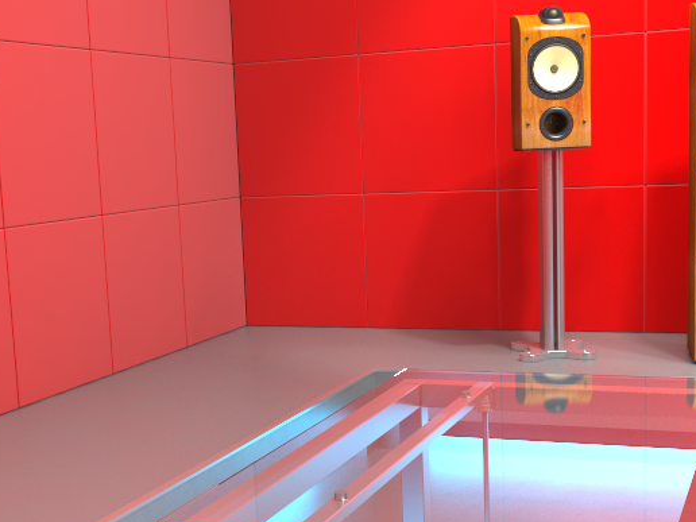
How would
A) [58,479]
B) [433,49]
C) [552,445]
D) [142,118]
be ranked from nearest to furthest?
1. [552,445]
2. [58,479]
3. [142,118]
4. [433,49]

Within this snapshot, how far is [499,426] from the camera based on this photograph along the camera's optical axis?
1016 millimetres

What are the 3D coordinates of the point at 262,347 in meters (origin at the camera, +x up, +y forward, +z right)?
(-0.30, 4.14, -0.30)

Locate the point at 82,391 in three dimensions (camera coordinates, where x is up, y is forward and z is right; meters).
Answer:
(-0.38, 3.47, -0.78)

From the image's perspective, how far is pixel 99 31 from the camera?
368 cm

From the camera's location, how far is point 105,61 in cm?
371

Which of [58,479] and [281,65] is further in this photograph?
[281,65]

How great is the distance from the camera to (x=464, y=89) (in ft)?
14.0

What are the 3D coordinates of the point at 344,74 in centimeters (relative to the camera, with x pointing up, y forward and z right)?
(67, 441, -1)

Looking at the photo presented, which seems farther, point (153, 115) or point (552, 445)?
point (153, 115)

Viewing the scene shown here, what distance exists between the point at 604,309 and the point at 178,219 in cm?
150

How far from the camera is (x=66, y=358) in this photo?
3.48m

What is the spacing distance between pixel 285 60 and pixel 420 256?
0.89 m

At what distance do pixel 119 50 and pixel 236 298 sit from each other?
1.17 metres

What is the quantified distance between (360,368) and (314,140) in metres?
1.13

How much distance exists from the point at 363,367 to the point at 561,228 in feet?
2.42

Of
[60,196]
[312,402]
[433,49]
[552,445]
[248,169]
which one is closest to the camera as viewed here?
[552,445]

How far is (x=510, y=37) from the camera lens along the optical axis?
3.81 m

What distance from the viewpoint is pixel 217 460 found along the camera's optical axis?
2.63 meters

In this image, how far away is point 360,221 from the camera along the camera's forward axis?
4.45 m

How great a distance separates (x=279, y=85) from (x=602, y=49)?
1.17 meters

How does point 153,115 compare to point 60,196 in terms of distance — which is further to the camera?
point 153,115

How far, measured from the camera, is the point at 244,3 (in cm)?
452
